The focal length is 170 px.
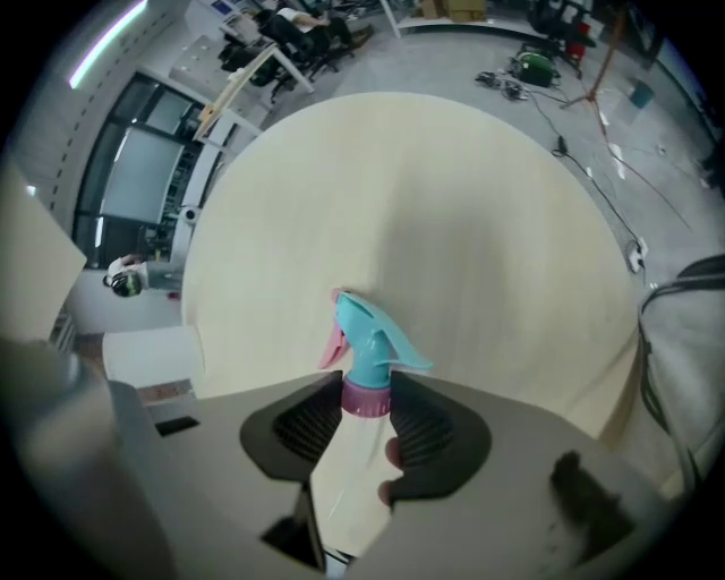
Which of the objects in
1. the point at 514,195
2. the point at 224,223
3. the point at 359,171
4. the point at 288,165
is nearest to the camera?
the point at 514,195

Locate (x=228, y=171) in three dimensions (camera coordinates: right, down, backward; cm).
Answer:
(-31.7, -27.2, -28.0)

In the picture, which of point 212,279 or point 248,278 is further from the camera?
point 212,279

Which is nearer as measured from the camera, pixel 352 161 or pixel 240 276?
pixel 352 161

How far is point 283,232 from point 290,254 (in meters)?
0.03

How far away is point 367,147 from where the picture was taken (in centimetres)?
14.4

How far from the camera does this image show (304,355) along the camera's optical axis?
0.551ft

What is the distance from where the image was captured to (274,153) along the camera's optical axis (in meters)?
0.20

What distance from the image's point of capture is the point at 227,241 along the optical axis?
246 millimetres

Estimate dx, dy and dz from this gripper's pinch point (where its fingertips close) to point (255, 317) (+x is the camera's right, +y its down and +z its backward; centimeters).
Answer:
(-14.1, -1.6, -9.7)

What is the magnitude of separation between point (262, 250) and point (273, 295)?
0.06 m

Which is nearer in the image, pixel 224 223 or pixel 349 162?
pixel 349 162

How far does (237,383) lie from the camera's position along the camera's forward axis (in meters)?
0.23

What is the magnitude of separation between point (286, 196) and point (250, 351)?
21.6cm

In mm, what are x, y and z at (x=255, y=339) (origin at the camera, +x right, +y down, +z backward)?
(-151, 67, -204)

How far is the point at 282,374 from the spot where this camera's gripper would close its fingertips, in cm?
13.0

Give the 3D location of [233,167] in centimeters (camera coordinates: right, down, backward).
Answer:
(-29.0, -26.9, -26.8)

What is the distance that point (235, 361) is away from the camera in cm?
23.1

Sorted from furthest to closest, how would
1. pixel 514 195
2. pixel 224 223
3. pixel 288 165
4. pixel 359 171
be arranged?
pixel 224 223, pixel 288 165, pixel 359 171, pixel 514 195

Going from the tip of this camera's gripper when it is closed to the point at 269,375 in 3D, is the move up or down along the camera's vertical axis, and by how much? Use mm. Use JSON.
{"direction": "down", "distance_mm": 59}

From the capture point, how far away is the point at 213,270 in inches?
10.58

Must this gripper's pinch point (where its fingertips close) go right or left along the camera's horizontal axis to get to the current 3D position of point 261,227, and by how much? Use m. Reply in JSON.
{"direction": "left", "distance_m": 0.136}

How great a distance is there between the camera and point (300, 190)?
175 mm

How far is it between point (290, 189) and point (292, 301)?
0.449 feet

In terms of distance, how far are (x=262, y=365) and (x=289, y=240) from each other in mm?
168

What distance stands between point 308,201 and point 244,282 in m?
0.15

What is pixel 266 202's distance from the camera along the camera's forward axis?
0.659 ft
